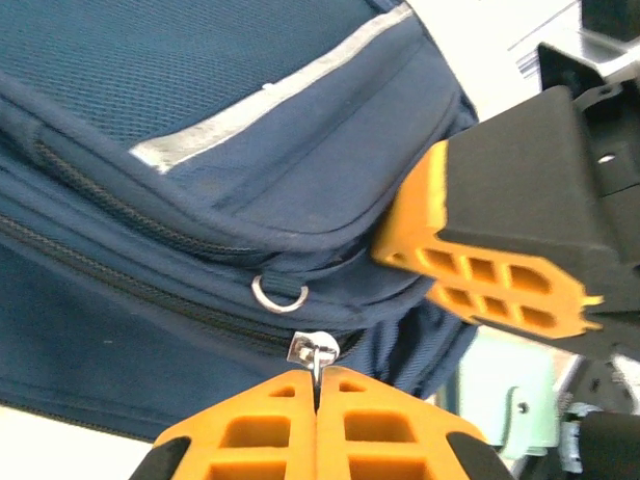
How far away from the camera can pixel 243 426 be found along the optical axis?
7.2 centimetres

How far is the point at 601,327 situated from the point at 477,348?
0.678 ft

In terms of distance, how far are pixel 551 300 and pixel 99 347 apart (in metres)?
0.136

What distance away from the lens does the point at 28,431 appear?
16.1 cm

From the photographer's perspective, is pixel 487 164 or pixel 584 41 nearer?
pixel 487 164

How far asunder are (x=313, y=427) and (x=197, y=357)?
83mm

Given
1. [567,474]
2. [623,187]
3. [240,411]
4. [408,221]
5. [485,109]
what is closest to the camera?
[240,411]

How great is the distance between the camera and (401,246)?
0.119 meters

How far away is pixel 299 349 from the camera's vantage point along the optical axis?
0.326 ft

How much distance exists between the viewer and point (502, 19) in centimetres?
50.3

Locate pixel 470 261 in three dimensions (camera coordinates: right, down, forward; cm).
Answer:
(4.1, 0.6, 11.1)

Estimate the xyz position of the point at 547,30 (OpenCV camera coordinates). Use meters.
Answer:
(0.267, -0.246, 0.477)

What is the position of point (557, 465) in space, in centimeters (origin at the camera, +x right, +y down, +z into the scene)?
(18.1, 17.2, 31.0)

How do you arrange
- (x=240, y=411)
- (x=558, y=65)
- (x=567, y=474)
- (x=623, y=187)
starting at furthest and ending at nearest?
(x=567, y=474)
(x=558, y=65)
(x=623, y=187)
(x=240, y=411)

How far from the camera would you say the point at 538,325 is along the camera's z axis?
0.365 ft

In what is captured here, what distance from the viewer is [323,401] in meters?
0.074

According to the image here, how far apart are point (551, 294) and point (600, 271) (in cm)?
1.4

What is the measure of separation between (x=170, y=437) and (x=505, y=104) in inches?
17.70

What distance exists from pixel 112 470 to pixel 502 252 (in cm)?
18.2

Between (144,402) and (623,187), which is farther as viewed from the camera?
(144,402)

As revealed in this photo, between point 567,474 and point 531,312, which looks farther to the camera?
point 567,474

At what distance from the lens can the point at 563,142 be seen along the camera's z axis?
10.0 centimetres

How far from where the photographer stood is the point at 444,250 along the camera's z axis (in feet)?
0.354
